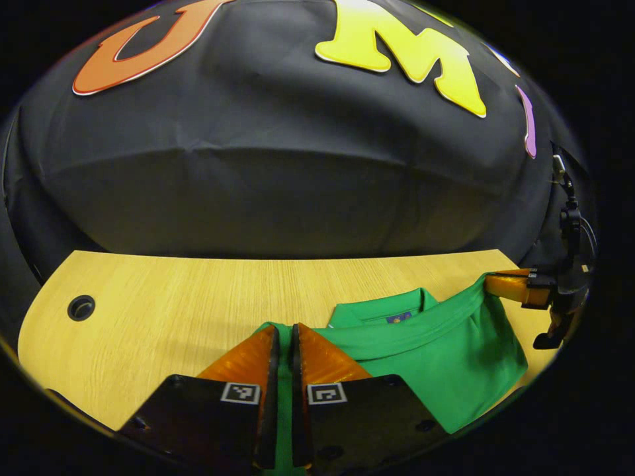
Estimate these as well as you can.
> Check which of the spot at [165, 206] and the wooden table at [168, 311] is farther from the camera. Reply in plain English.
Seen from the camera, of the spot at [165, 206] and the wooden table at [168, 311] the further one is the spot at [165, 206].
> Is distance camera to the spot at [391, 255] smaller than 55 centimeters? Yes or no?
yes
> Need to know the nearer one: the spot at [184, 183] or the spot at [459, 210]. Reply in plain English.
Of the spot at [459, 210] and the spot at [184, 183], the one nearer the lens is the spot at [184, 183].
